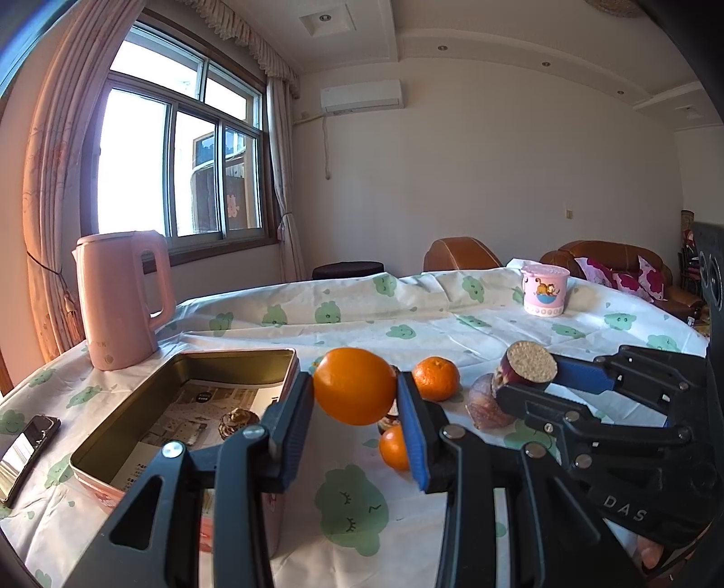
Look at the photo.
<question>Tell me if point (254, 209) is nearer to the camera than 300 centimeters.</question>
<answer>yep</answer>
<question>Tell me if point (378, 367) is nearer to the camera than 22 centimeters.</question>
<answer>yep</answer>
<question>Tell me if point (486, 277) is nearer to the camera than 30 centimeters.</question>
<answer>nope</answer>
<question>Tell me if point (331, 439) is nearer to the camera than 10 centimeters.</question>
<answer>nope</answer>
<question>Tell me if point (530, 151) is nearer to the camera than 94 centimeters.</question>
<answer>nope</answer>
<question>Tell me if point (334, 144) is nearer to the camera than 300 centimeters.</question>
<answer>yep</answer>
